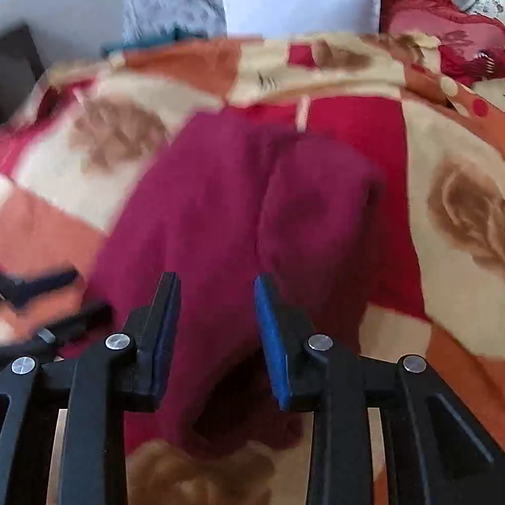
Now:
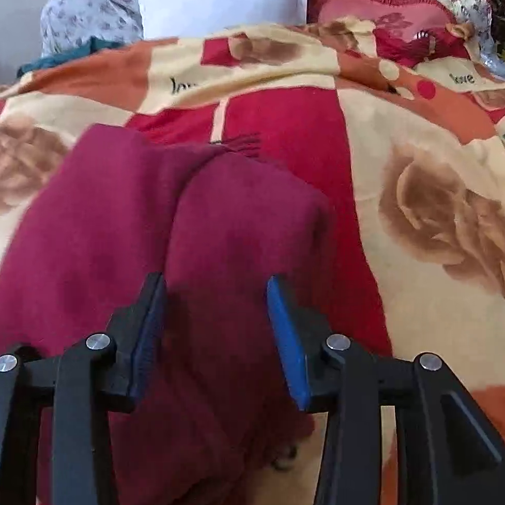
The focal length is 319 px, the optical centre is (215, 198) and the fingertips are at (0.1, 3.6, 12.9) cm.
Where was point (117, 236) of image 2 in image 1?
[221, 203]
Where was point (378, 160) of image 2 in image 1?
[430, 165]
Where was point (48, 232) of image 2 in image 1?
[158, 195]
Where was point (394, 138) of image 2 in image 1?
[446, 148]
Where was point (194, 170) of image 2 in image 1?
[285, 152]
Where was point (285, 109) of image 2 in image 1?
[357, 114]
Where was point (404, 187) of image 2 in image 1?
[449, 190]
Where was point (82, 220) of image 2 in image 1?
[190, 187]
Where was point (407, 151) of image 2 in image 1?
[456, 160]
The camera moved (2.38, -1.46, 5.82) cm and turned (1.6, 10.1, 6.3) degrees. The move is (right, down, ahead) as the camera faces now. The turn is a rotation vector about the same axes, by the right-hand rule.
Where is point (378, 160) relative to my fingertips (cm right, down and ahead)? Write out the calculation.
Match in image 1: (430, 165)
Lens distortion: too large to triangulate
Depth ≈ 25.9 cm
Right of the camera ≈ 14.7 cm
Down from the camera ≈ -3.4 cm
From the fingertips = (right, down, depth) − fingertips = (14.7, -3.4, 25.9) − (0.1, 3.6, 12.9) = (14.6, -7.0, 13.0) cm
Between the fingers? no
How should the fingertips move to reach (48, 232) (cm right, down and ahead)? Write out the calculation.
Match in image 1: (158, 195)
Lens distortion: too large to triangulate
Depth ≈ 15.7 cm
Right of the camera ≈ -9.1 cm
Down from the camera ≈ 1.9 cm
From the fingertips = (right, down, depth) − fingertips = (-9.1, 1.9, 15.7) − (0.1, 3.6, 12.9) = (-9.2, -1.7, 2.8) cm
Between the fingers? no
